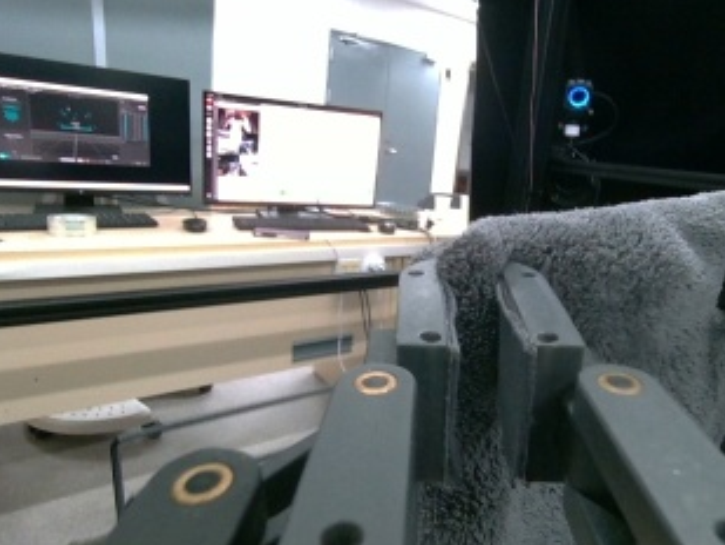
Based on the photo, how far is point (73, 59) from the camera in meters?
1.681

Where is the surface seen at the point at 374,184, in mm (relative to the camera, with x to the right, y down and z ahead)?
(50, -331, 1928)

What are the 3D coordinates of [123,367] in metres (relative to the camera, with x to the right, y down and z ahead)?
(-0.614, 0.247, 1.386)

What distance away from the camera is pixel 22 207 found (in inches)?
62.89

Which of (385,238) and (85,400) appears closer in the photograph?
(85,400)

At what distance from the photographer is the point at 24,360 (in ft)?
4.179

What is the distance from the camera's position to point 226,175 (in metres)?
1.724

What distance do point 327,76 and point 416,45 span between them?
0.932 m

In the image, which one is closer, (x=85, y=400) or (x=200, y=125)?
(x=85, y=400)

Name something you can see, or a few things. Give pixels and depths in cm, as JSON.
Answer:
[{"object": "fluffy towel", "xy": [622, 285], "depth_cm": 12.9}, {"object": "wooden desk", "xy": [95, 334], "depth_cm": 133.6}]

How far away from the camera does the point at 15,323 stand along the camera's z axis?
93.0 centimetres

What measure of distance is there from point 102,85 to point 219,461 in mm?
1732

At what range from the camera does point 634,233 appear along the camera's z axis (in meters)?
0.130

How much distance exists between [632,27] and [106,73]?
1.461 m

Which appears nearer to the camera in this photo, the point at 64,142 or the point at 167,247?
the point at 167,247

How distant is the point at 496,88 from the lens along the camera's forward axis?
1.378m

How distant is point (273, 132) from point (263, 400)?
102.4 cm

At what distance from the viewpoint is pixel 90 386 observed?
1358 mm
